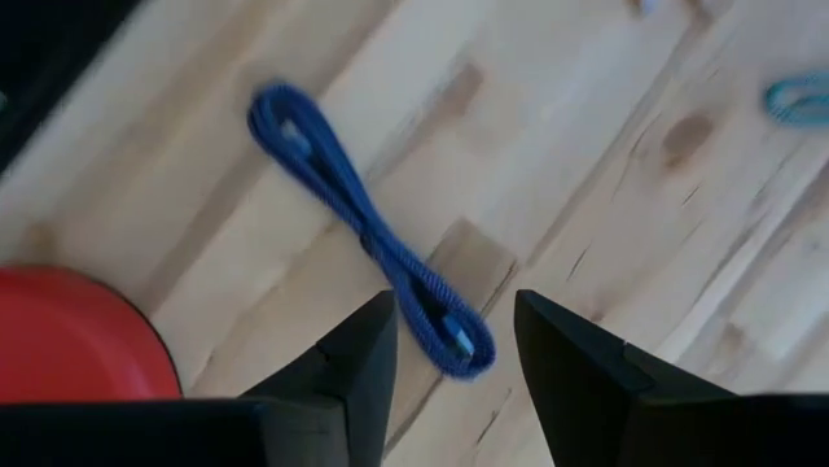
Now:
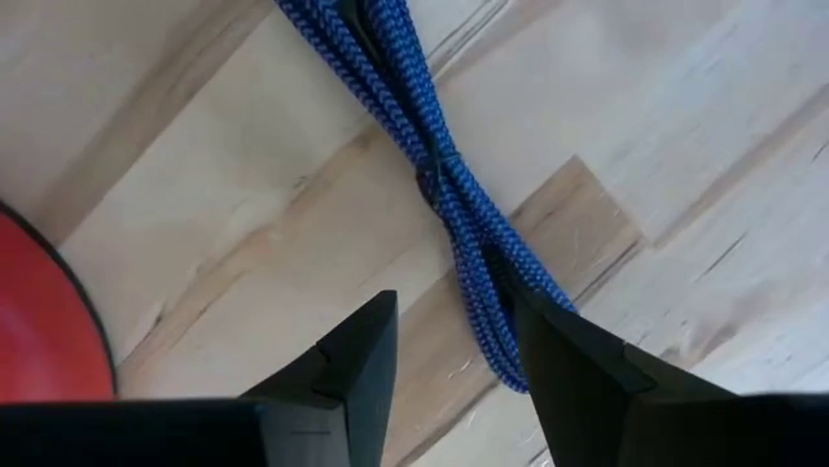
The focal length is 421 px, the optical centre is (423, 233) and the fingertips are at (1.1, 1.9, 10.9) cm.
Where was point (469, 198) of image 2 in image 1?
[394, 250]
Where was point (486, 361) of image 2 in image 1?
[430, 361]
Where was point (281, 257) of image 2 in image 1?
[285, 305]
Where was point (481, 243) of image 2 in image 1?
[409, 281]
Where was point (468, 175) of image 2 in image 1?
[392, 238]
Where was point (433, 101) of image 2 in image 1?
[363, 195]
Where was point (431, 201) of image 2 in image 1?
[373, 258]
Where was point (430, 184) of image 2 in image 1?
[369, 246]
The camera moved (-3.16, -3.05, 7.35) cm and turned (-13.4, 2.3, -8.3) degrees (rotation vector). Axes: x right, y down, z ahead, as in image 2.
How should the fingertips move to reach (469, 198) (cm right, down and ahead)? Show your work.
Match in image 1: (394, 250)
Lens distortion: small
With the camera's turn undone = (394, 250) rotated by (13.4, -2.3, 8.3) degrees = (381, 145)
Shift in x = 381 - 469 = -88 px
Pixels from centre = 381 - 423 = -42 px
Depth = (focal length * move right - pixels from centre * move ahead) / shift = (421 * (-3.16) - (-42) * 7.35) / (-88) = (-1330.36 - (-308.7)) / (-88) = -1021.66 / (-88) = 11.6 cm
Right of the camera = (x - centre x) * depth / focal length = (469 - 423) * 11.6 / 421 = 1.3 cm
Down from the camera = (y - centre y) * depth / focal length = (198 - 233) * 11.6 / 421 = -1.0 cm
Offset = (right, down, depth) - fingertips = (1.3, -1.0, 11.6) - (1.1, 1.9, 10.9) = (0.2, -2.9, 0.7) cm
Would the fingertips close on that exact spot? no
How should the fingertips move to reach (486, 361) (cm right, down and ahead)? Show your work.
Match in image 1: (430, 361)
Lens distortion: small
With the camera's turn undone = (430, 361) rotated by (13.4, -2.3, 8.3) degrees = (402, 258)
Shift in y = 258 - 361 = -103 px
Pixels from centre = 258 - 233 = 25 px
Depth = (focal length * move down - pixels from centre * move ahead) / shift = (421 * (-3.05) - 25 * 7.35) / (-103) = (-1284.05 - 183.75) / (-103) = -1467.8 / (-103) = 14.3 cm
Right of the camera = (x - centre x) * depth / focal length = (486 - 423) * 14.3 / 421 = 2.1 cm
Down from the camera = (y - centre y) * depth / focal length = (361 - 233) * 14.3 / 421 = 4.3 cm
Offset = (right, down, depth) - fingertips = (2.1, 4.3, 14.3) - (1.1, 1.9, 10.9) = (1.0, 2.4, 3.4) cm
Would the fingertips close on that exact spot? no
